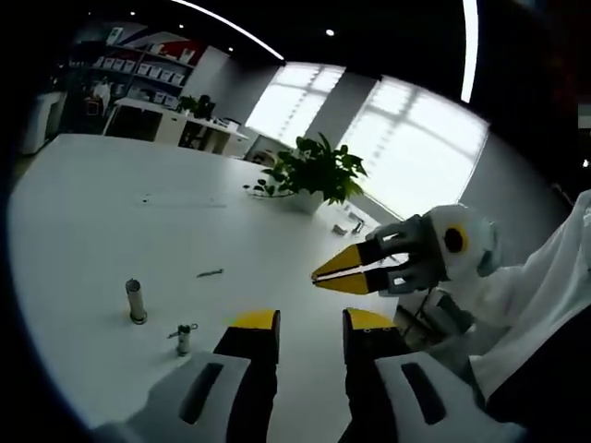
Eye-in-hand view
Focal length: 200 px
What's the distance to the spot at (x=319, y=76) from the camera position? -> 9.4 feet
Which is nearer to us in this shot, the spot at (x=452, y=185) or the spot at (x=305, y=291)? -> The spot at (x=305, y=291)
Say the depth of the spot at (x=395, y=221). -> 7.3 feet
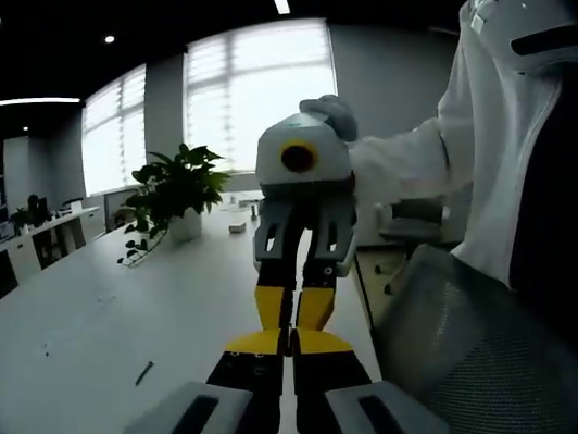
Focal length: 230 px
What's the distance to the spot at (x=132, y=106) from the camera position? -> 8.2 feet
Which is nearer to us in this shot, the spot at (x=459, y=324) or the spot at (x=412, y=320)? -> The spot at (x=459, y=324)
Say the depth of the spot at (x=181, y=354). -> 0.9 feet
